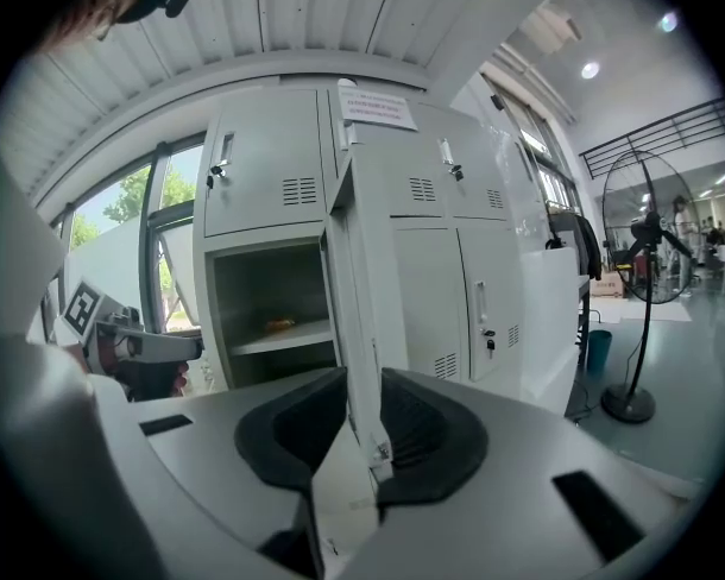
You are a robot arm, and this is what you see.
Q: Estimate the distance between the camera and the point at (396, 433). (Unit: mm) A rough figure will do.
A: 89
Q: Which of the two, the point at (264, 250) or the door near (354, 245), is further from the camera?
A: point at (264, 250)
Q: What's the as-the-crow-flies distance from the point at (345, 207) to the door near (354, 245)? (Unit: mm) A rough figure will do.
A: 49
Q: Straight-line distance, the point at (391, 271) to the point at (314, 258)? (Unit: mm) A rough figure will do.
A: 641
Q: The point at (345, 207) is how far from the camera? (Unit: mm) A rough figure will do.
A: 199
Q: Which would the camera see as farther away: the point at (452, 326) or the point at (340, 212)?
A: point at (452, 326)
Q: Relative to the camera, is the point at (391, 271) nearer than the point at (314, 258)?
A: Yep.
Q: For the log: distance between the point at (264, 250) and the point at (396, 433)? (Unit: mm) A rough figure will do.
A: 378
